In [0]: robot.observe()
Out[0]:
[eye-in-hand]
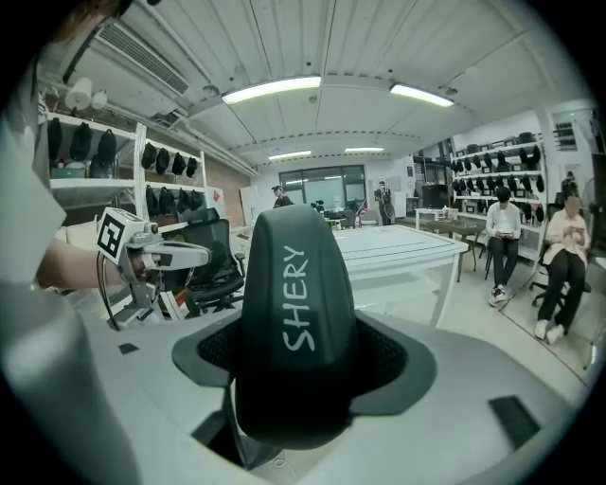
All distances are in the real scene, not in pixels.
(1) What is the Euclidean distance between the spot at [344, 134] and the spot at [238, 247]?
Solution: 386 centimeters
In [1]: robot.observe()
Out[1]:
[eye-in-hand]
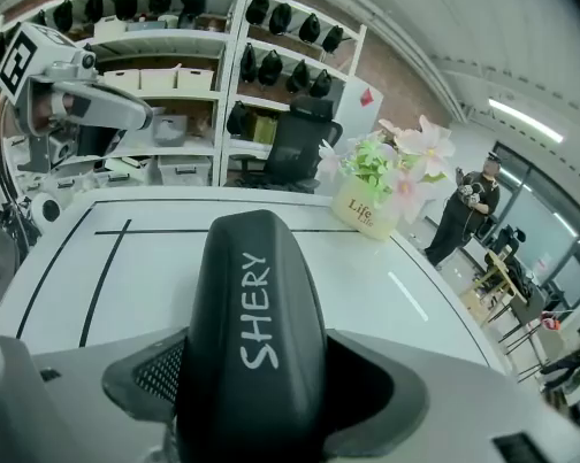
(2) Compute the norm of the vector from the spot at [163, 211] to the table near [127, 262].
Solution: 9 centimeters
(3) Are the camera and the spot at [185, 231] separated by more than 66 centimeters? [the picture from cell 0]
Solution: Yes
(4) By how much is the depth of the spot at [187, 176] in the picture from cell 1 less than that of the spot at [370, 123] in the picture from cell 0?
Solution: 143 centimeters
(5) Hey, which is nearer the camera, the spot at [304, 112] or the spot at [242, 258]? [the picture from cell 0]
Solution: The spot at [242, 258]
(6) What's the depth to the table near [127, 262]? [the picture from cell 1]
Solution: 12 centimeters
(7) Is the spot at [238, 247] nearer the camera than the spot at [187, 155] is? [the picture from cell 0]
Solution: No
